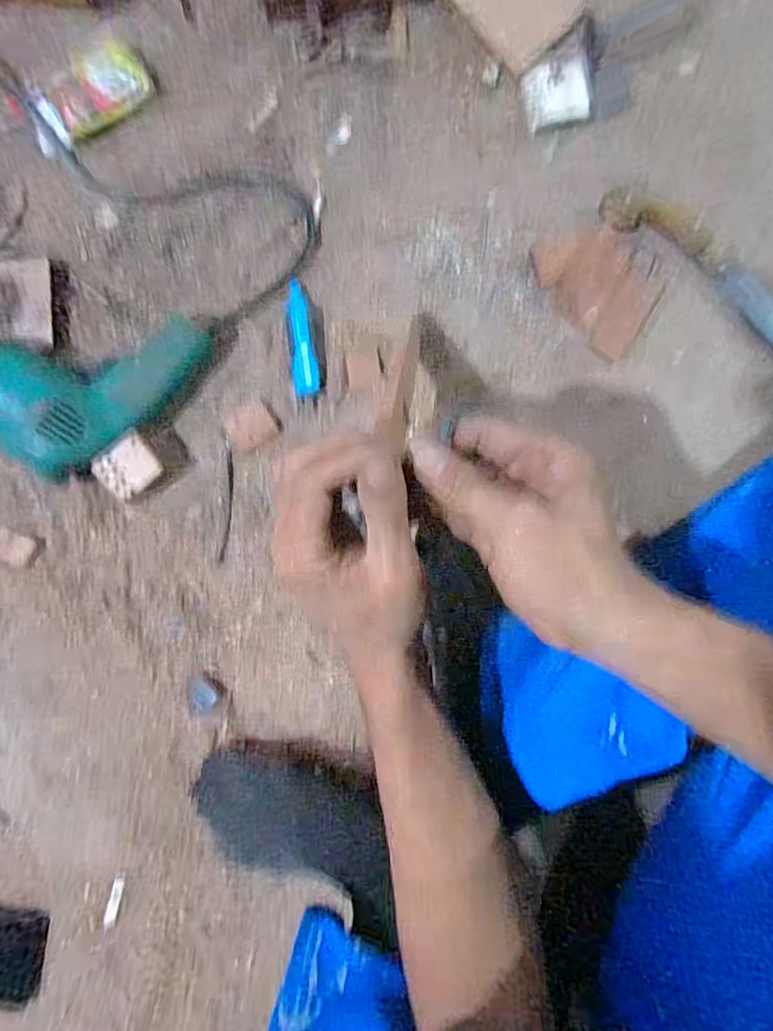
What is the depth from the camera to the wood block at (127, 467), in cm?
46.0
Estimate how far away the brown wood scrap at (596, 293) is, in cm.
48.0
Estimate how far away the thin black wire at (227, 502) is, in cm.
47.8
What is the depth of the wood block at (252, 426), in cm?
47.9
